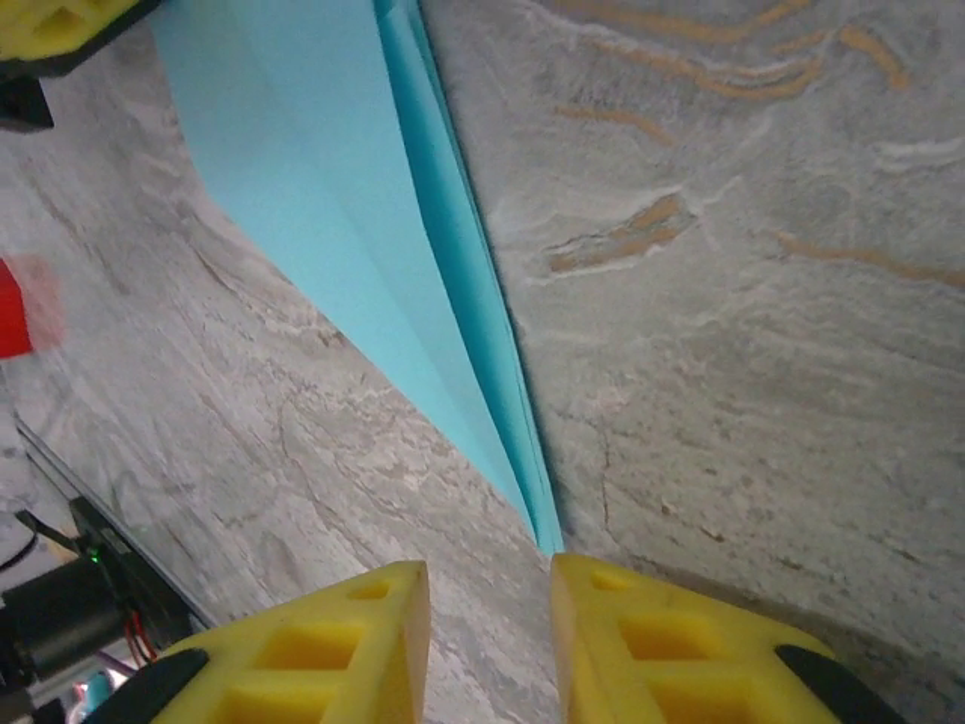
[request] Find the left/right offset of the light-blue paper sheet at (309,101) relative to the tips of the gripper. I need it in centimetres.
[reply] Best guess: 3.7 cm left.
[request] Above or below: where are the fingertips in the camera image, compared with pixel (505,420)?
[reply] In the camera image, the fingertips are below pixel (505,420).
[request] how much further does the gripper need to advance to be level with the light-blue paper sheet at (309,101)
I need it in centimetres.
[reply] About 6.2 cm, forward only.
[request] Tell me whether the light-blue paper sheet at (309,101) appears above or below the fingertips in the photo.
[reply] In the photo, the light-blue paper sheet at (309,101) is above the fingertips.
